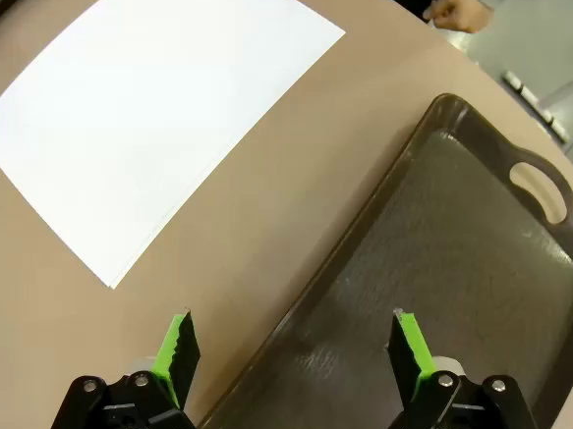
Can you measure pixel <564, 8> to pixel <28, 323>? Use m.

3.254 metres.

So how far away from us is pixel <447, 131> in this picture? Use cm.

28.4 centimetres.

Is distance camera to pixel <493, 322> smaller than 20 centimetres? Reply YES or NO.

NO.

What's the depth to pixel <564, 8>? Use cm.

176.7 centimetres.

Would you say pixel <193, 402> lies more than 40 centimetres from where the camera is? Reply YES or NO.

NO.

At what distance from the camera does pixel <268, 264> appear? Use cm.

25.3 centimetres.

